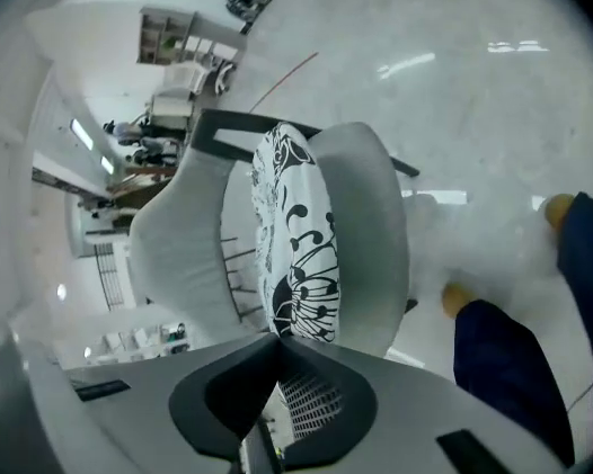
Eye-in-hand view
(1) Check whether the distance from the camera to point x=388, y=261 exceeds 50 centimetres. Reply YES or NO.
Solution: NO
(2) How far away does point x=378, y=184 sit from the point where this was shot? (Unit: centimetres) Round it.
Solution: 22 centimetres
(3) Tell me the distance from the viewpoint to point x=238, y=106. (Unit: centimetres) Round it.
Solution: 155 centimetres
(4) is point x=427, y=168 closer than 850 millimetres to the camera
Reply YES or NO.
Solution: YES
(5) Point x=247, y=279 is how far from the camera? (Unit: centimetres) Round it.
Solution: 159 centimetres
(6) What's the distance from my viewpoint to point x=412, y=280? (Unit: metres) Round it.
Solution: 0.57 metres
